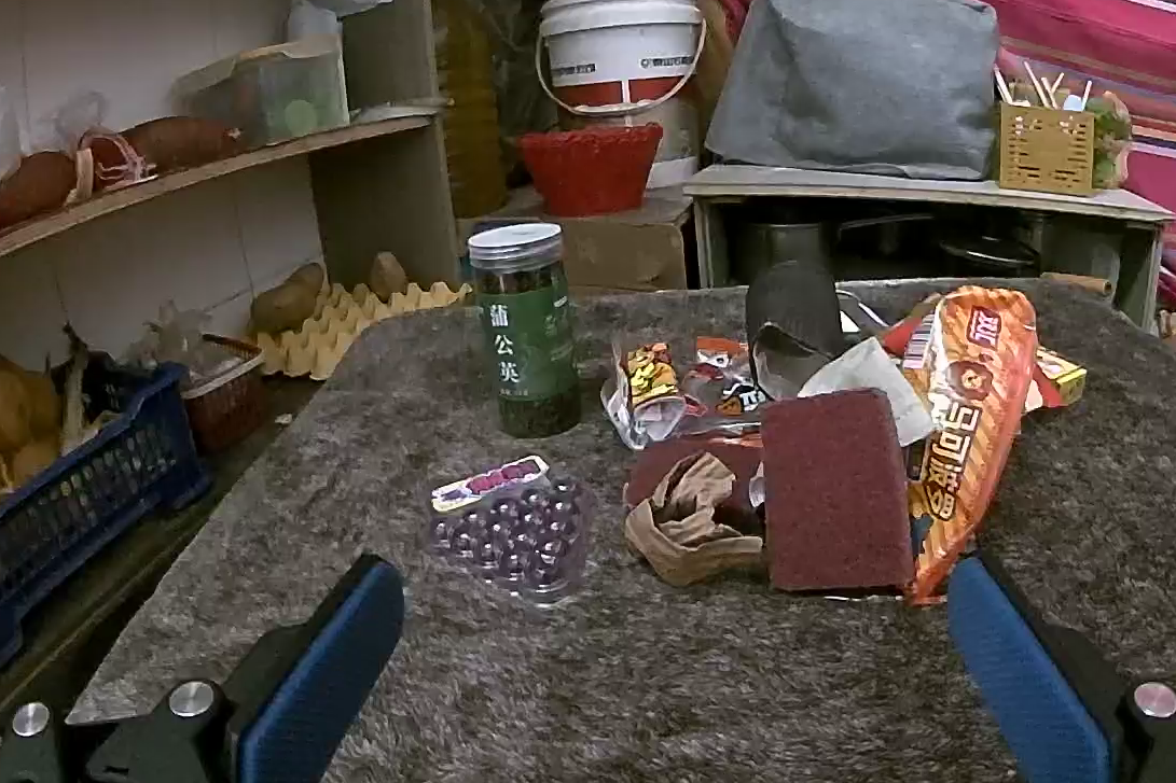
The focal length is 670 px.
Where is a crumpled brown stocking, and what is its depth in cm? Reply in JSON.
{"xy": [689, 518], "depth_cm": 26.6}
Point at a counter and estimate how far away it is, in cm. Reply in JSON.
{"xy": [672, 766], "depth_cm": 19.9}
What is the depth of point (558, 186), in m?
0.95
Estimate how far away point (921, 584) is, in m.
0.26
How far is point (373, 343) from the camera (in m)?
0.59
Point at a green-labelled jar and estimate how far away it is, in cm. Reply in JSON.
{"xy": [525, 329], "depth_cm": 39.2}
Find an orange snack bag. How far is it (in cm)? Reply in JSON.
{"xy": [969, 422], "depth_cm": 26.4}
